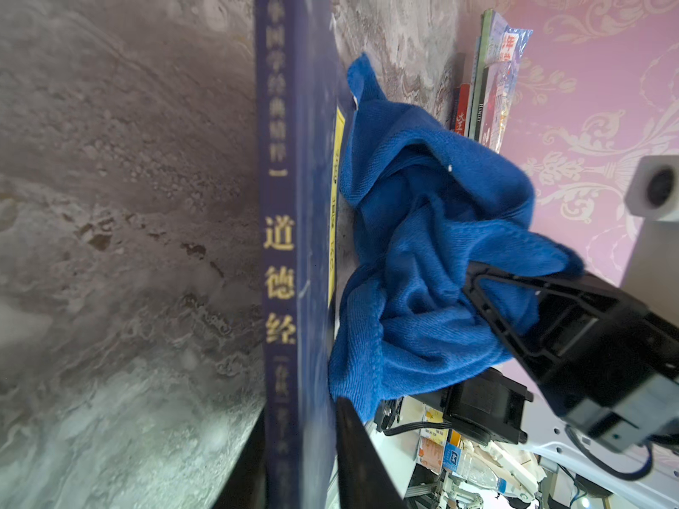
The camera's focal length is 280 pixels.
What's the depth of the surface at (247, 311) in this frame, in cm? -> 14.3 centimetres
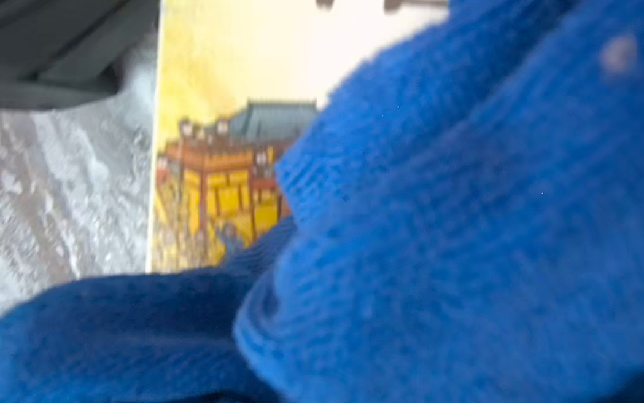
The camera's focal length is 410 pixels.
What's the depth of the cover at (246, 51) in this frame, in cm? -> 10.5 centimetres
